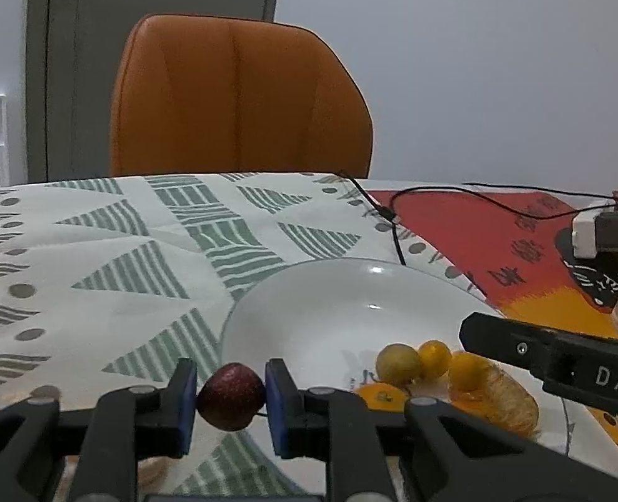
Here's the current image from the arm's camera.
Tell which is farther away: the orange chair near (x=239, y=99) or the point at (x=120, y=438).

The orange chair near (x=239, y=99)

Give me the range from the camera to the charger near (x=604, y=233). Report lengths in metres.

0.537 metres

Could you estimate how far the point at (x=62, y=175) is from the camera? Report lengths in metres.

1.510 metres

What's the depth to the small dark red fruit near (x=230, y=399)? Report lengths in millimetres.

123 millimetres

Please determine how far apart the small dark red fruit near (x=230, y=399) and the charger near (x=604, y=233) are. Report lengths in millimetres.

597 millimetres

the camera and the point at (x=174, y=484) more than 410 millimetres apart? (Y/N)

N

